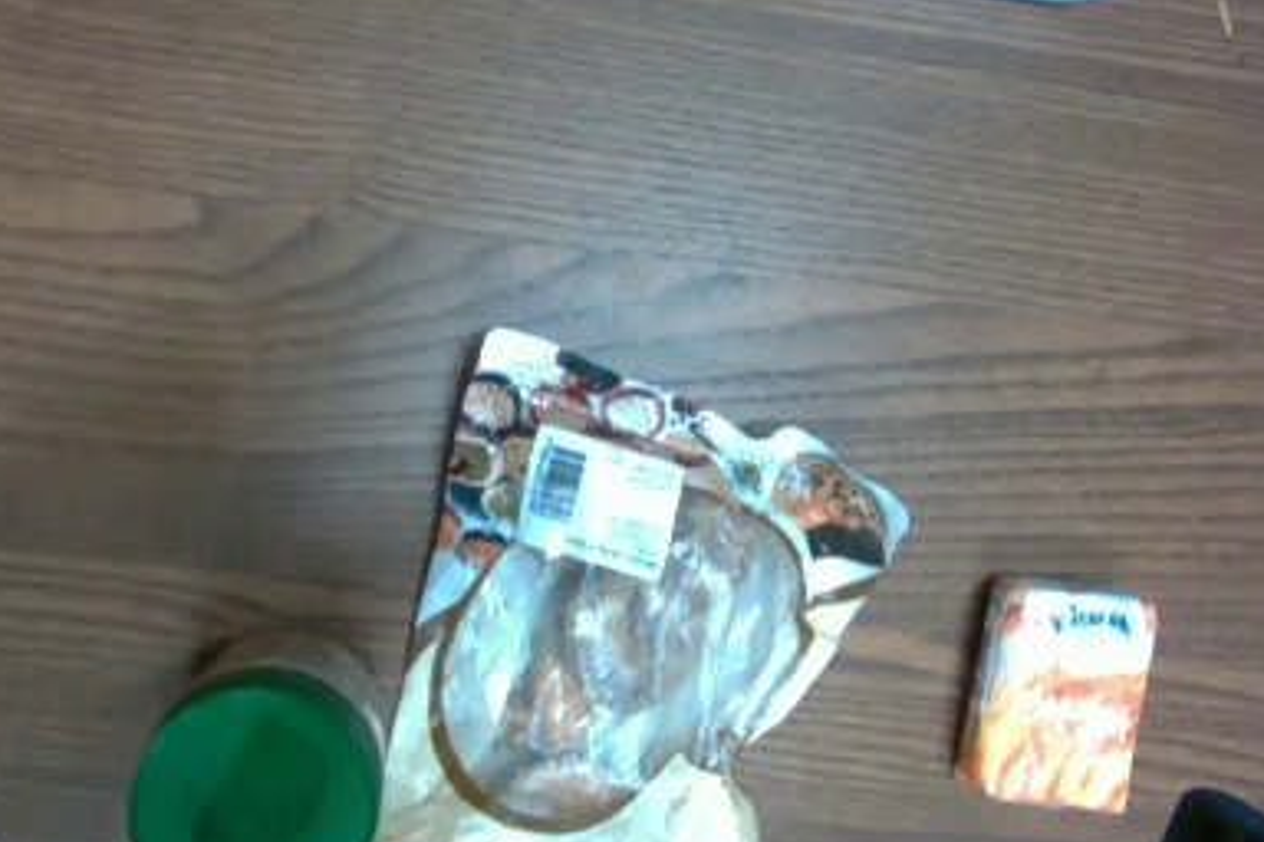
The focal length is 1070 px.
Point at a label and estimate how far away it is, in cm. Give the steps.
Pixel: (607, 491)
Opposite edges: (526, 483), (672, 524)
Size in pixels = √((672 - 526)² + (524 - 483)²) = 152 px
True size ≈ 4.8 cm
Depth = focal length · true size / size in pixels = 1070 · 4.8 / 152 = 33.8 cm
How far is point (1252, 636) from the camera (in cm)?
39.9
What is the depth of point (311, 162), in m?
0.356
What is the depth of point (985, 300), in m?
0.383
